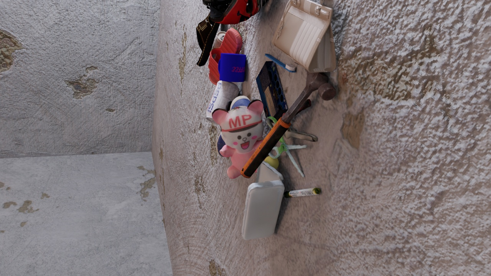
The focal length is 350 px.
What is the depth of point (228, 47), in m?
1.18
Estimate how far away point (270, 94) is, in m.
0.91
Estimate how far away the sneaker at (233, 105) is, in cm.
108.1
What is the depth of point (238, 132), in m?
0.92
